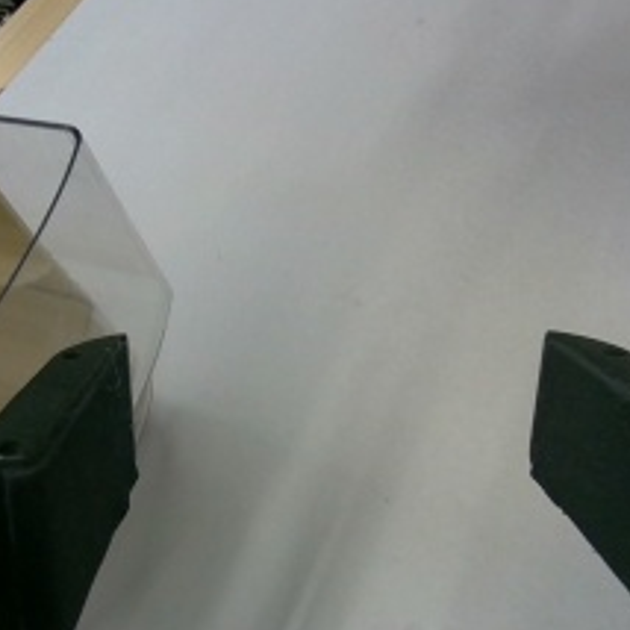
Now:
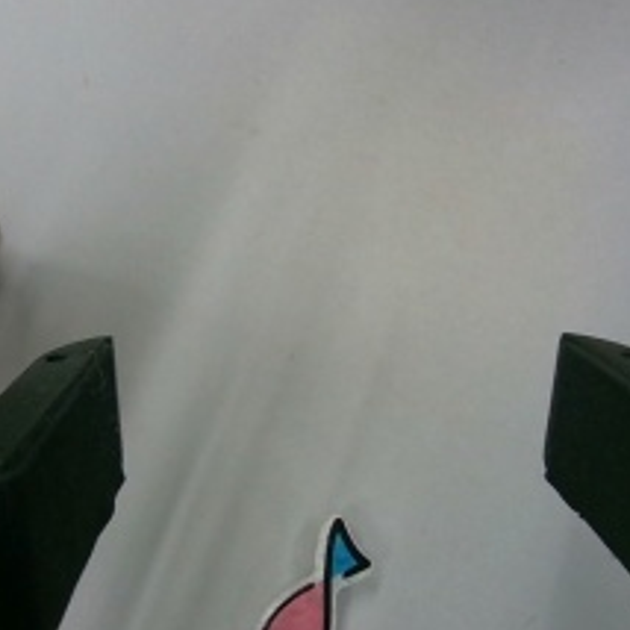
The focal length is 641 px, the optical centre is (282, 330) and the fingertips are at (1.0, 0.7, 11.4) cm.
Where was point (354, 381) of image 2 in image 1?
[442, 524]
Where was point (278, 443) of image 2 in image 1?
[375, 575]
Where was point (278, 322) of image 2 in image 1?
[375, 468]
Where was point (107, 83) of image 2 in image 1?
[236, 260]
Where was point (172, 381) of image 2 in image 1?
[284, 515]
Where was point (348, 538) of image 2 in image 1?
out of view
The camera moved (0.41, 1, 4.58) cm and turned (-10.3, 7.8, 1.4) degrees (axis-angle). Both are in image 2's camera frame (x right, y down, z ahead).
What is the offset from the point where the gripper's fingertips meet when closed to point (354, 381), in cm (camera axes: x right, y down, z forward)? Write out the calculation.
Same point in image 1: (442, 524)
Lens distortion: small
With the camera's turn undone = (442, 524) rotated by (10.3, -7.8, -1.4) degrees = (351, 398)
Disparity in y = 398 - 381 = 17 px
Pixels from centre = 398 - 330 = 68 px
Depth = (focal length * move down - pixels from centre * move ahead) / disparity = (641 * 1 - 68 * 4.58) / 17 = (641 - 311.44) / 17 = 329.56 / 17 = 19.4 cm
Right of the camera = (x - centre x) * depth / focal length = (354 - 282) * 19.4 / 641 = 2.2 cm
Down from the camera = (y - centre y) * depth / focal length = (381 - 330) * 19.4 / 641 = 1.5 cm
Offset = (right, down, depth) - fingertips = (2.2, 1.5, 19.4) - (1.0, 0.7, 11.4) = (1.2, 0.8, 8.0) cm
If I closed now, would that point be between the fingertips? no
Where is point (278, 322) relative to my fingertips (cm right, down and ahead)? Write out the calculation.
Same point in image 1: (375, 468)
Lens distortion: small
With the camera's turn undone = (375, 468) rotated by (10.3, -7.8, -1.4) degrees = (288, 349)
Disparity in y = 349 - 322 = 27 px
Pixels from centre = 349 - 330 = 19 px
Depth = (focal length * move down - pixels from centre * move ahead) / disparity = (641 * 1 - 19 * 4.58) / 27 = (641 - 87.02) / 27 = 553.98 / 27 = 20.5 cm
Right of the camera = (x - centre x) * depth / focal length = (278 - 282) * 20.5 / 641 = -0.1 cm
Down from the camera = (y - centre y) * depth / focal length = (322 - 330) * 20.5 / 641 = -0.3 cm
Offset = (right, down, depth) - fingertips = (-0.1, -0.3, 20.5) - (1.0, 0.7, 11.4) = (-1.1, -1.0, 9.1) cm
If I closed now, would that point be between the fingertips? no
